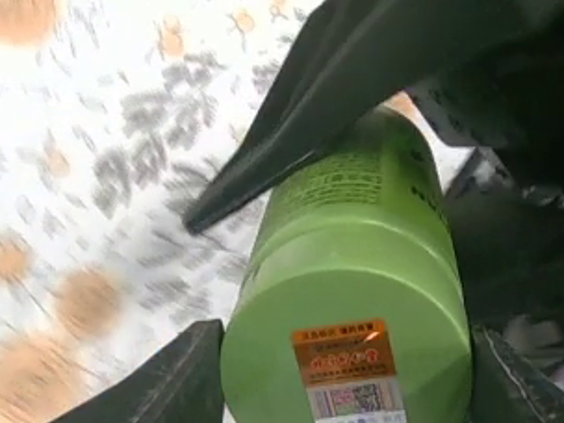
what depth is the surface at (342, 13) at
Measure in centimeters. 19.9 cm
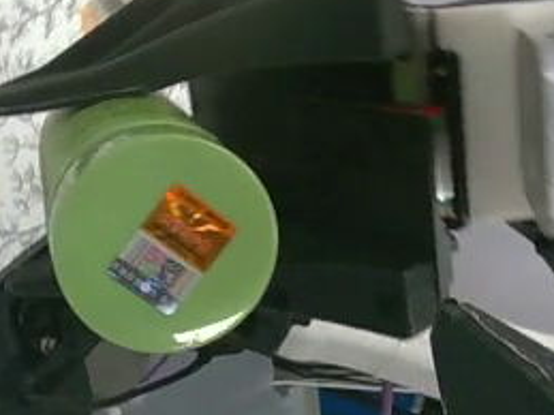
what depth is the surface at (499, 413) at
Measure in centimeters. 11.8 cm
